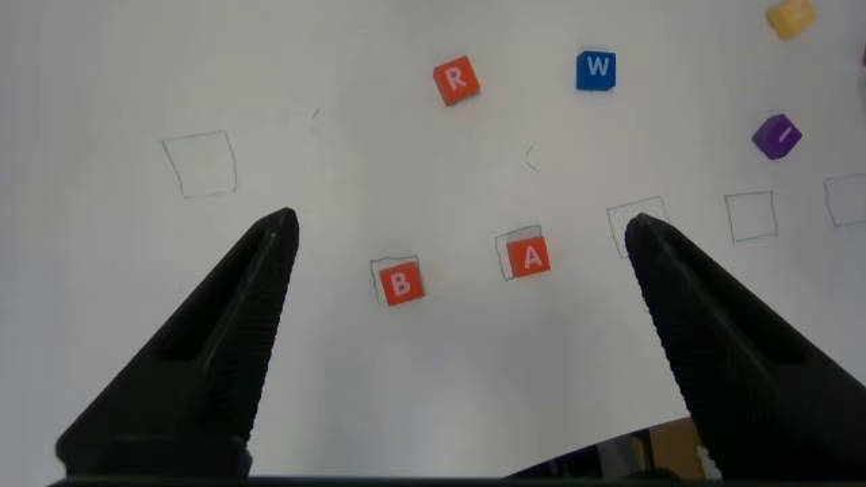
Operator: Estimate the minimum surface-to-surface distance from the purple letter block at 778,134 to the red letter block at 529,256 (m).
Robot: 0.24
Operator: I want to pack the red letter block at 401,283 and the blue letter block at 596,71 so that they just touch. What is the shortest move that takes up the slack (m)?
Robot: 0.21
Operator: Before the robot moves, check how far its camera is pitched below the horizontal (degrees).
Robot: 81
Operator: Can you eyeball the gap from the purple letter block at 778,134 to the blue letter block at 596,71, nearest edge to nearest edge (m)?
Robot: 0.15
